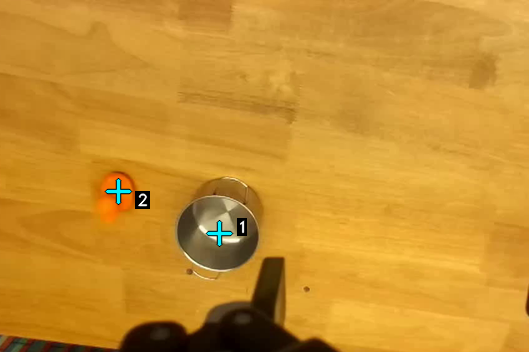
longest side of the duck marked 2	6.0 cm.
